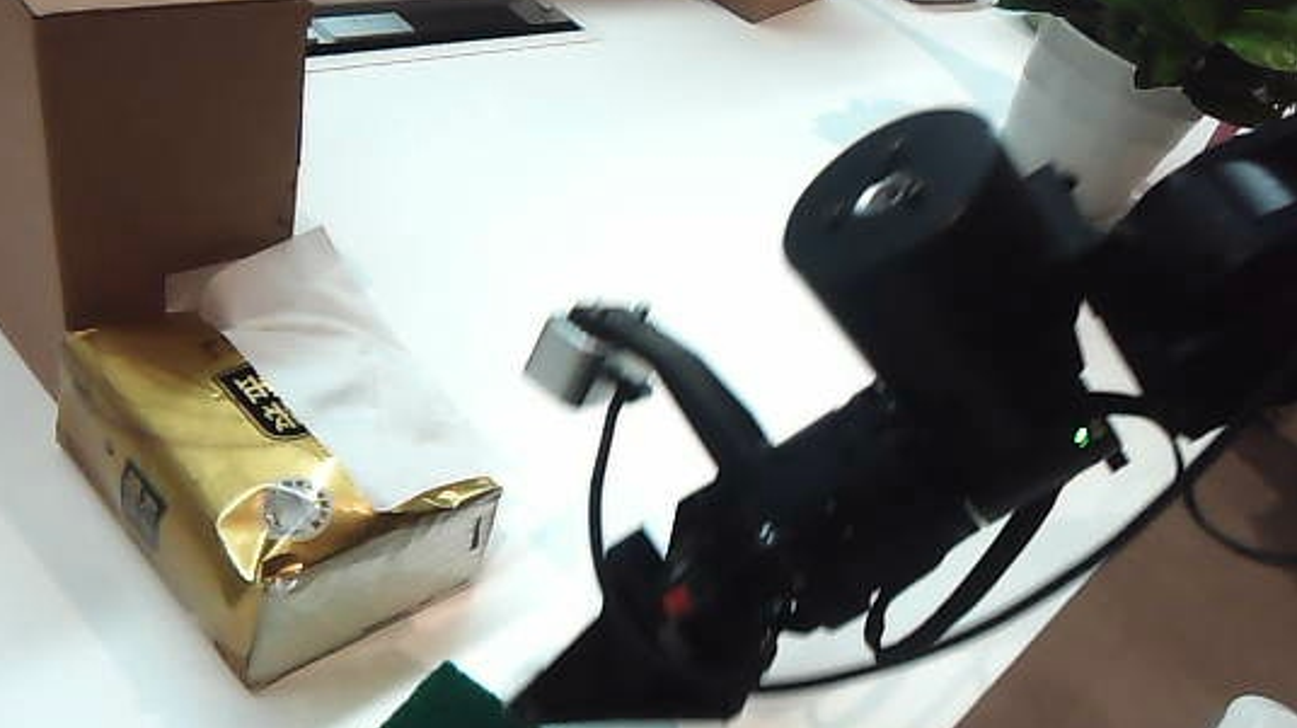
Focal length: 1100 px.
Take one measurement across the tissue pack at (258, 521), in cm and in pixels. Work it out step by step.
True size ≈ 14.9 cm
Edge pixels: (59, 411), (415, 608)
Apparent size = √((415 − 59)² + (608 − 411)²) = 407 px
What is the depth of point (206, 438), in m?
0.376
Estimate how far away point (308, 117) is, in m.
0.654
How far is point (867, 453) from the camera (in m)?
0.315
